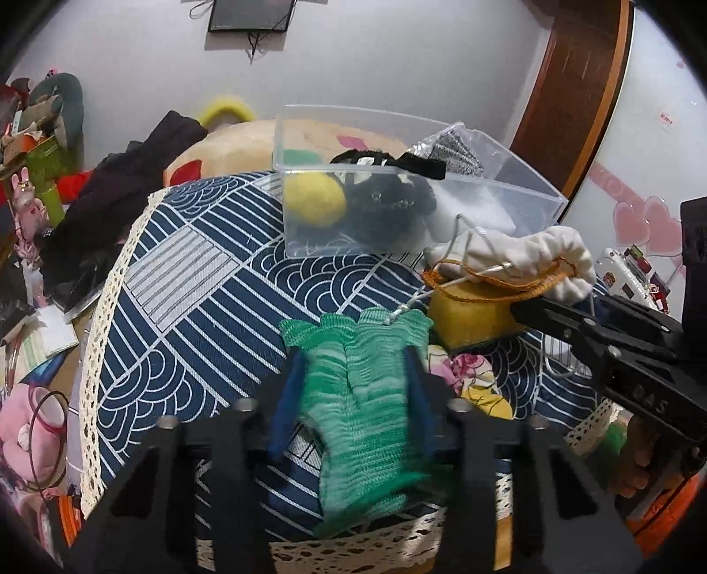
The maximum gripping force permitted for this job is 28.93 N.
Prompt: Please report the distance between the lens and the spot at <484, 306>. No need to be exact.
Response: 13 centimeters from the camera.

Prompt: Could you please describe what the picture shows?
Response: The picture shows black gripper jaws near a green knitted item on a patterned navy and white cloth, with a clear plastic bin of assorted items behind it and a cluttered room around it.

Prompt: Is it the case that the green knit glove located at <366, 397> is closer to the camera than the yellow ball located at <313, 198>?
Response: Yep.

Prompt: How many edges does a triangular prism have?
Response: A triangular prism has nine edges.

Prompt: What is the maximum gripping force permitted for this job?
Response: The maximum permitted gripping force is 28.93 N.

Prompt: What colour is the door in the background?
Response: The door is brown.

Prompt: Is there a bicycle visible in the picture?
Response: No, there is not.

